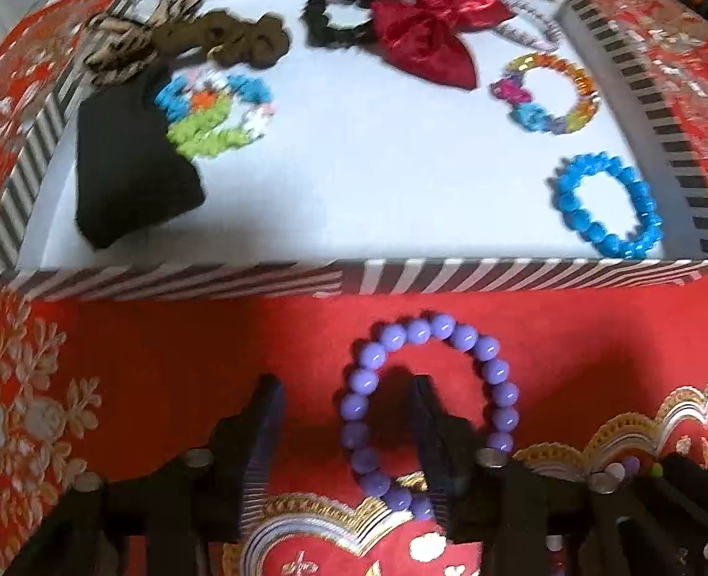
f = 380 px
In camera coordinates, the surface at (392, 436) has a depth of 4.8 inches.
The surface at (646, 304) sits 5.6 inches from the camera.
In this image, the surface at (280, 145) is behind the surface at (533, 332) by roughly 0.8 inches.
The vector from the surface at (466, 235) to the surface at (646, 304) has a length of 3.9 inches.
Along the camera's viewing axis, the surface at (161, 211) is 5.0 inches out.
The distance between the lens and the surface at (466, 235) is 5.8 inches.
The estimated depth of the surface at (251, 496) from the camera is 3.1 inches.
